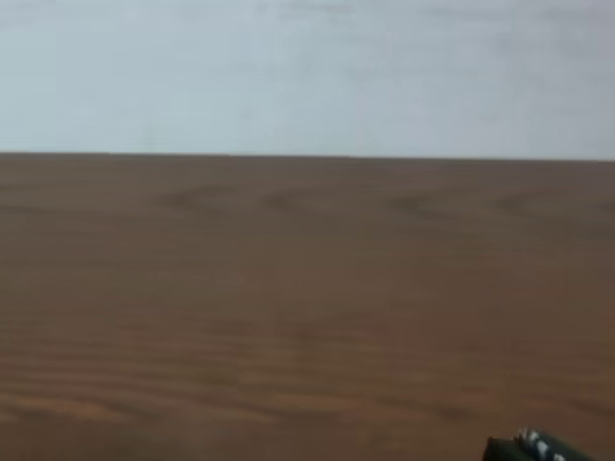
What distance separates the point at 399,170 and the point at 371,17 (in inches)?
5.63

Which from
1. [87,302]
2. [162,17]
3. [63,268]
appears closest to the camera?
[87,302]

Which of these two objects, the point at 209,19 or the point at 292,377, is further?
the point at 209,19

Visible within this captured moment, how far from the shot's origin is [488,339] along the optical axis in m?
0.393

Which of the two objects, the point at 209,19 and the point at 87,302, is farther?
the point at 209,19

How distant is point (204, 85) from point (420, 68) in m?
0.203

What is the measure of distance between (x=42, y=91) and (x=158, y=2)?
138 mm

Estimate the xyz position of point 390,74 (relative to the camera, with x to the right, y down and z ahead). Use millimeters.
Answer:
(75, -146, 591)

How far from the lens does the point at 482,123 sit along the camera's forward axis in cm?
62.8

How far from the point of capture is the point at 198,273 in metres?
0.424

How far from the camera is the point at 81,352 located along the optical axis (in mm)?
342

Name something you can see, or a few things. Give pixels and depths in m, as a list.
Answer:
- pale wall [230,25]: 0.551 m

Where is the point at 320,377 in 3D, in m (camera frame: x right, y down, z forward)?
(0.006, 0.083, 0.347)

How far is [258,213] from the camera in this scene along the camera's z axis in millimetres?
509

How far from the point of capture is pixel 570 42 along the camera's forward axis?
0.602 meters

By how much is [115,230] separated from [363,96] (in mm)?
274

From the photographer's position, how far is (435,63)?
0.593 m

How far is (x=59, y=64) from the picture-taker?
0.544 m
